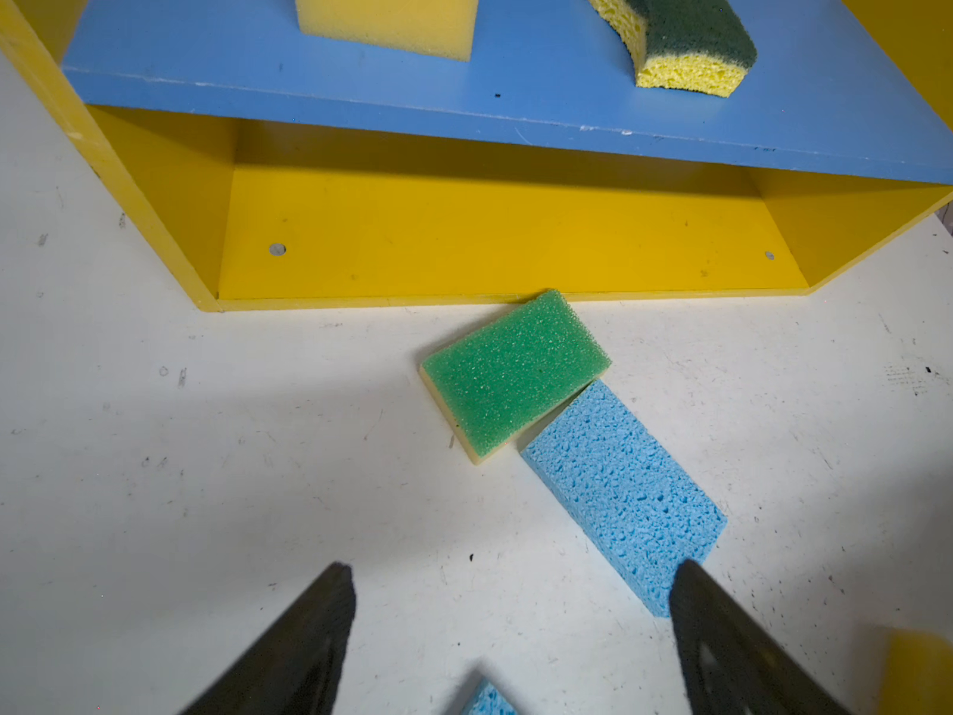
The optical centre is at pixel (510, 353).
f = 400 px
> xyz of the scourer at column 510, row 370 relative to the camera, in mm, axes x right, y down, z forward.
[0, 13, 262]
